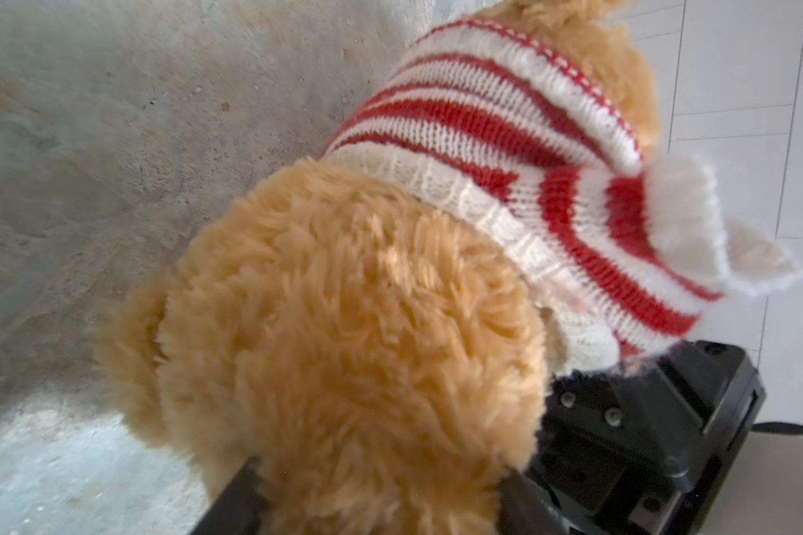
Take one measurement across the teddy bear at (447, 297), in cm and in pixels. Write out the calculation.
Real size ≈ 13.5 cm
Edge pixels: (256, 466), (657, 113)
Apparent size = √((657 - 256)² + (466 - 113)²) = 534 px
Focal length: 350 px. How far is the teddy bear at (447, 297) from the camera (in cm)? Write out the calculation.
Distance from the camera = focal length × real size / apparent size = 350 × 13.5 / 534 = 8.8 cm
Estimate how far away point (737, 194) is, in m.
0.537
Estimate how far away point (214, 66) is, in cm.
14.5
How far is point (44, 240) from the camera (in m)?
0.108
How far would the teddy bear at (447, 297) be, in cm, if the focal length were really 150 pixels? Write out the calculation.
Distance from the camera = focal length × real size / apparent size = 150 × 13.5 / 534 = 3.8 cm
